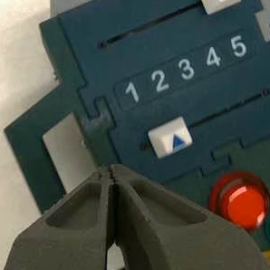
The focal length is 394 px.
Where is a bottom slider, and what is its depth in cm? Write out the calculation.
Pixel: (169, 139)
Endpoints: (152, 146), (188, 129)
Size in pixels = √((188 - 152)² + (146 - 129)²) = 40 px
Real size ≈ 1.9 cm
Distance from the camera = focal length × real size / size in pixels = 394 × 1.9 / 40 = 18.7 cm
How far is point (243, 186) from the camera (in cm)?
20.0
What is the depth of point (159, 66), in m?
0.200
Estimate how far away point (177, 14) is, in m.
0.199
